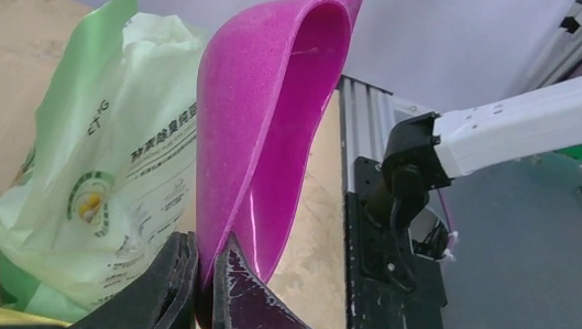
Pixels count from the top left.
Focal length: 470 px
Which one is closer up, the spot at [274, 142] or the spot at [358, 271]? the spot at [274, 142]
I'm checking: the spot at [59, 289] further than 70 centimetres from the camera? (Y/N) N
Which object lies further away from the lens, the spot at [401, 187] or the spot at [519, 288]? the spot at [519, 288]
Looking at this photo, what's the depth of the spot at [262, 192]? No need to be exact. Write numbers in words. seventeen centimetres
Find the distance between the spot at [242, 291] and the camera. No need to be exact. Write numbers in words. nine centimetres
